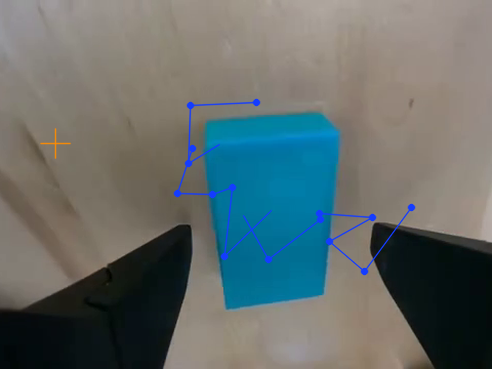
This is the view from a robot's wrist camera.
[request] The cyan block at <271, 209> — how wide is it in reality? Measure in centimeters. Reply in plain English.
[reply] Approximately 3.4 cm.
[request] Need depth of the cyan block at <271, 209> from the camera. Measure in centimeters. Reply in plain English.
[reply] Depth: 9.2 cm.
